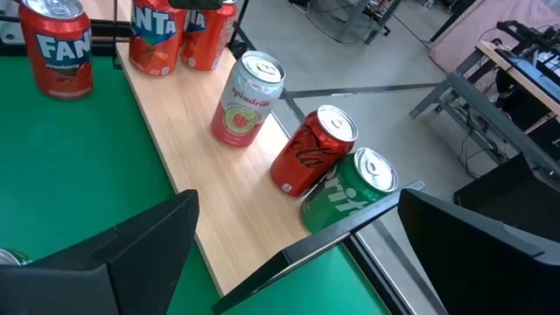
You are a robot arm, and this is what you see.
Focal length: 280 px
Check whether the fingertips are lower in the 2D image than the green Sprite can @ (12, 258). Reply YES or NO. NO
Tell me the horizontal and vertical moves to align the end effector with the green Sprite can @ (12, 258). left: 0.17 metres and down: 0.06 metres
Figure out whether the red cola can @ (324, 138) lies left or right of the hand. right
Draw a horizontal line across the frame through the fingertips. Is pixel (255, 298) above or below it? below
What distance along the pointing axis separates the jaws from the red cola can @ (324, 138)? 0.20 metres
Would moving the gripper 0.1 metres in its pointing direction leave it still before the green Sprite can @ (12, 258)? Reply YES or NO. NO
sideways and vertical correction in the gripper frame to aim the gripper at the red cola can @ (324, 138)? right: 0.04 metres and down: 0.04 metres
